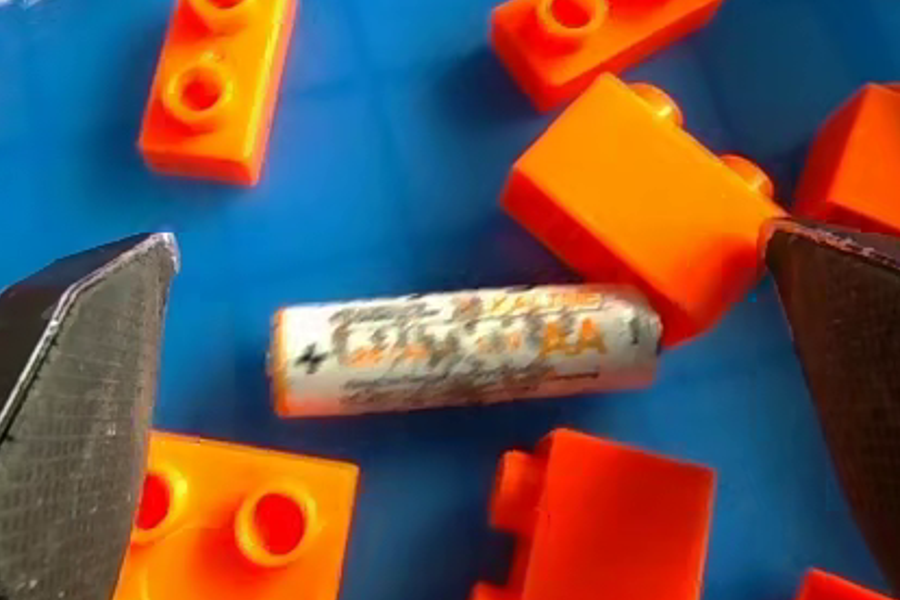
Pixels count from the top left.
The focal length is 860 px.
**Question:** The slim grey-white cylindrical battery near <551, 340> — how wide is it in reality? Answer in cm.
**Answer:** 1.3cm.

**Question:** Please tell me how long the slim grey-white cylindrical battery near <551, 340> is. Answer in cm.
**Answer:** 4.6cm.

